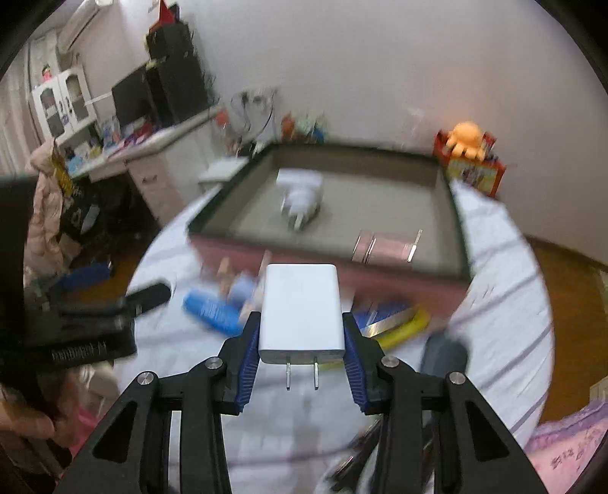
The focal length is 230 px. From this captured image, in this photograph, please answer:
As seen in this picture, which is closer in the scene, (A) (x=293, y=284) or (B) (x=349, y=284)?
(A) (x=293, y=284)

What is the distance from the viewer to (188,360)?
190 mm

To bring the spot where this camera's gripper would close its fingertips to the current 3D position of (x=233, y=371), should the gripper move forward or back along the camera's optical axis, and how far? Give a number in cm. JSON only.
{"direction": "back", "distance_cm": 5.6}

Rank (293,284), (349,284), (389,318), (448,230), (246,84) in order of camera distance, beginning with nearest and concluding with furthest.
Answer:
(293,284) < (389,318) < (349,284) < (448,230) < (246,84)

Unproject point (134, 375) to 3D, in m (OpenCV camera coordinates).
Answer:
(-0.173, 0.121, 0.178)

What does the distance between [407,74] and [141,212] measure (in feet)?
7.066

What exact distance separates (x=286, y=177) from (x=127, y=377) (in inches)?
11.64

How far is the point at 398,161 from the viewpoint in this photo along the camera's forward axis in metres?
0.317

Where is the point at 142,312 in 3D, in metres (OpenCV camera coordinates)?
(-0.095, 0.032, 0.117)

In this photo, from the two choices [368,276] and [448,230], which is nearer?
[368,276]

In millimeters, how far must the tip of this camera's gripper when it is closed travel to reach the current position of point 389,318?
83

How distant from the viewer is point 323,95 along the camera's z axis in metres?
0.936

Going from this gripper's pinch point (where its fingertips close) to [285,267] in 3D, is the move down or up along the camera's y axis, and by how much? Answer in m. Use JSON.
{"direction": "up", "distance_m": 0.033}

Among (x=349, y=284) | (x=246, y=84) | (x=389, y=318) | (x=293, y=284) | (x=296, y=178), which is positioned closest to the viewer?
(x=293, y=284)

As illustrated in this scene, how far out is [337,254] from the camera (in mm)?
184

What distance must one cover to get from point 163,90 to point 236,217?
40.19 inches

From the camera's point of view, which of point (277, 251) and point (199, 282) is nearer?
point (277, 251)

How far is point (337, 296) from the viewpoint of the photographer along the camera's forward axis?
0.392ft

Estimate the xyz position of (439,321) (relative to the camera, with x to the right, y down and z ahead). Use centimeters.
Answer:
(13.2, 5.7, 18.7)

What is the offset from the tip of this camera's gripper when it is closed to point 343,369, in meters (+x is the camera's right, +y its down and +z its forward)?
(0.035, 0.053, 0.046)

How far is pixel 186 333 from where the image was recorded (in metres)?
0.209

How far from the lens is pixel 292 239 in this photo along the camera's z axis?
276 mm

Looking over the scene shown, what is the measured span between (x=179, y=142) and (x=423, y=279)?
112.8cm

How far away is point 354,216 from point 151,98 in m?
1.191

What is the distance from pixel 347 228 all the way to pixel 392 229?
0.057m

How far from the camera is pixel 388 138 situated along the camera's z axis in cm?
100.2

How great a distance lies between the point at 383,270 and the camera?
176 millimetres
